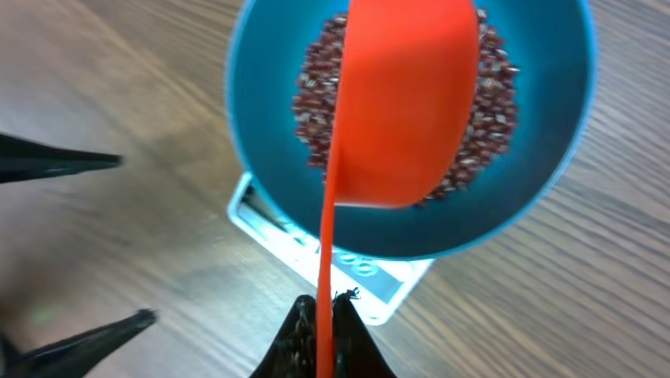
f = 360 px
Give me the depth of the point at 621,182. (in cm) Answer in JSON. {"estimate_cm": 22.4}
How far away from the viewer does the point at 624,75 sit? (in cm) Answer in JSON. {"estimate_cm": 21.9}
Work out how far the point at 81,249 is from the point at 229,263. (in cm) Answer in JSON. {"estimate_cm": 17.5}
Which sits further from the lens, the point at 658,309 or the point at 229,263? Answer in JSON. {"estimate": "point at 229,263"}
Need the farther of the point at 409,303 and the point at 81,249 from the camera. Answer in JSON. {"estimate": "point at 81,249"}
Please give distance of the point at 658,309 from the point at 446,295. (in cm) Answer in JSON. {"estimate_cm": 12.8}
